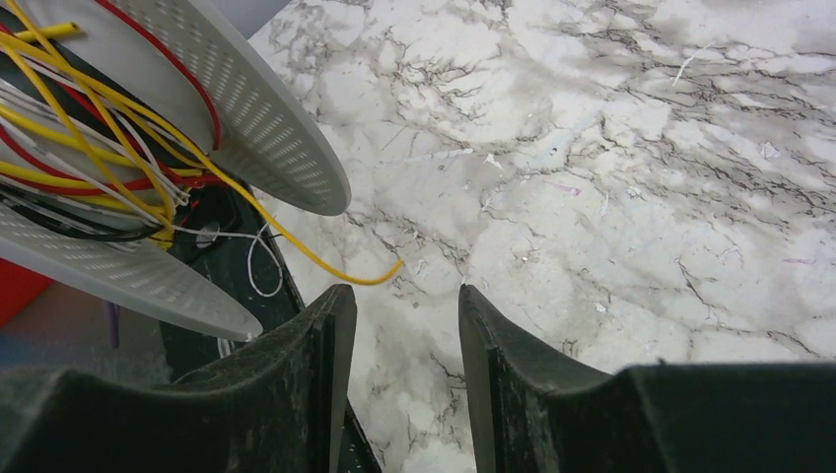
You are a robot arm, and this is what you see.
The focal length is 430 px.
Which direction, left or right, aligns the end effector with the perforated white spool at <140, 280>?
left

